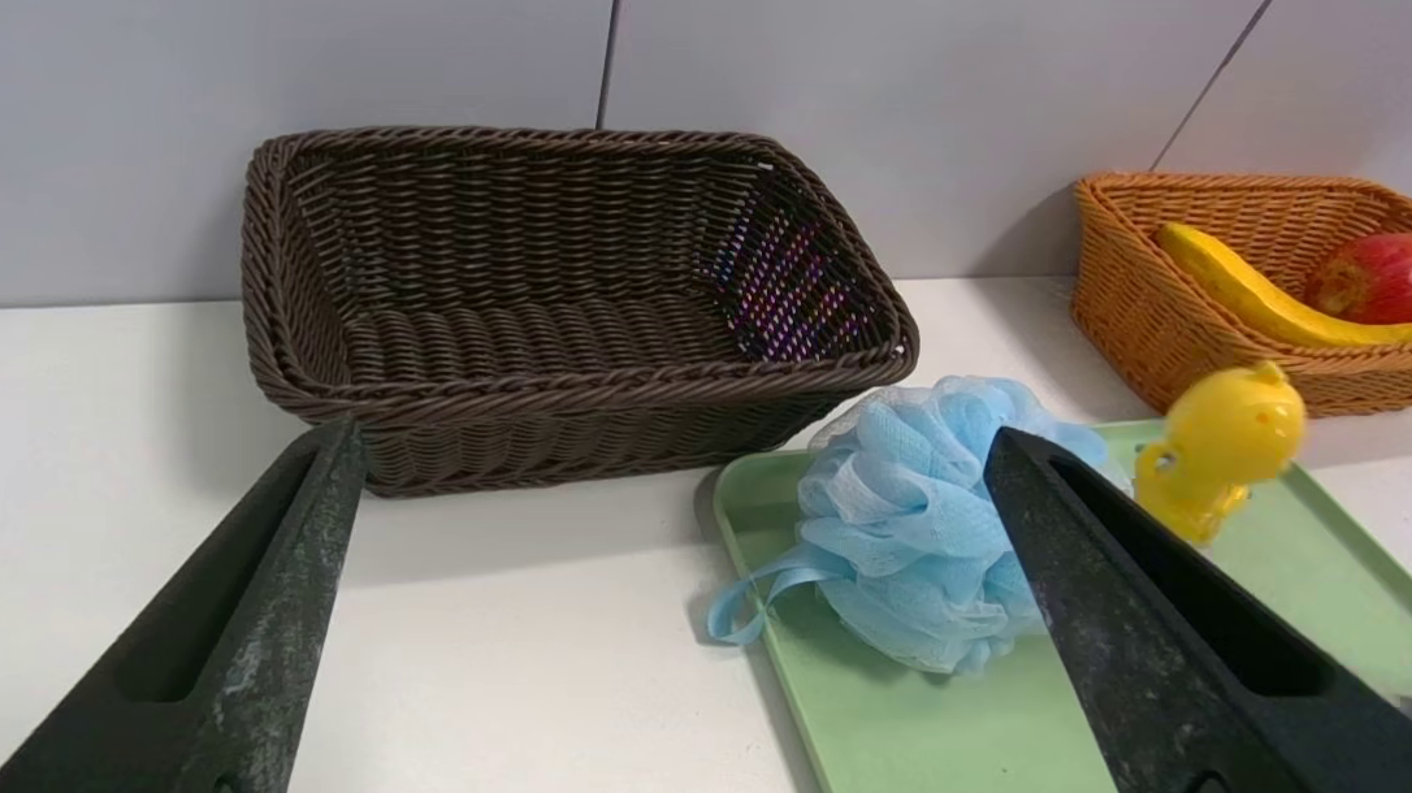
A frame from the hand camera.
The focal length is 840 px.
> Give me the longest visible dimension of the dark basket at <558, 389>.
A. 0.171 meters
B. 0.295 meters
B
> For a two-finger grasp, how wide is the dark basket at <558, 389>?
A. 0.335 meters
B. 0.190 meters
B
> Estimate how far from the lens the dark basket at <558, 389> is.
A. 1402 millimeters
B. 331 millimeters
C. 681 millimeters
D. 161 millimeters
B
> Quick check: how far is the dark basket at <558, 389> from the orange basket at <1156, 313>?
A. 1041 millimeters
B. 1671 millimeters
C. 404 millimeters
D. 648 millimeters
C
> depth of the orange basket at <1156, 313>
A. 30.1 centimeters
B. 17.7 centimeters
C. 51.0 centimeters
C
